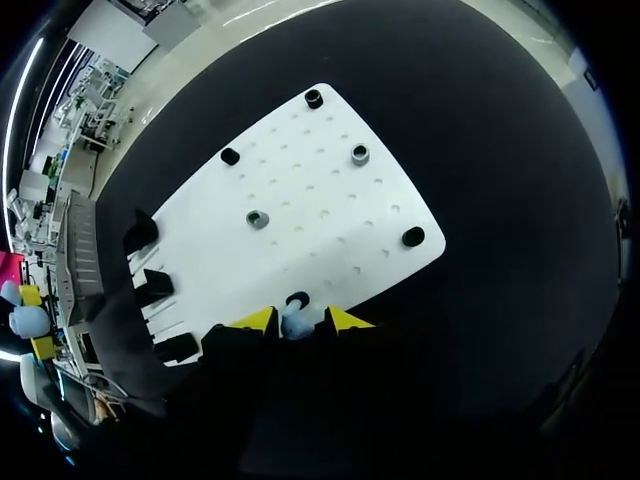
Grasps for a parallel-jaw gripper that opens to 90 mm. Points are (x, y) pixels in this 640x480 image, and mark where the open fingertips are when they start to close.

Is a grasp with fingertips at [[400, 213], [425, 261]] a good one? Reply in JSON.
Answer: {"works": true}

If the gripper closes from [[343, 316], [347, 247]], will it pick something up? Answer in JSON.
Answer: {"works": false, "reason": "misses"}

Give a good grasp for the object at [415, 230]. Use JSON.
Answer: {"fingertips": [[408, 212], [415, 264]]}

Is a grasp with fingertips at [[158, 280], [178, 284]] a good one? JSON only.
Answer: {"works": true}

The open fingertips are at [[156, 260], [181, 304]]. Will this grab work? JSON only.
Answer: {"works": true}

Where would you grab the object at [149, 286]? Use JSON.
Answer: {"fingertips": [[159, 254], [179, 311]]}

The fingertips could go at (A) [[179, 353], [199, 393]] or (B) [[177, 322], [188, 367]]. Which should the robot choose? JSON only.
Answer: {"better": "B", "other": "finger_hits_object"}

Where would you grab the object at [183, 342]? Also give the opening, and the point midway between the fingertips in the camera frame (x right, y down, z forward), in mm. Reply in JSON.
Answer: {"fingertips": [[170, 326], [190, 369]], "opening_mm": 47, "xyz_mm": [-123, 110, 155]}

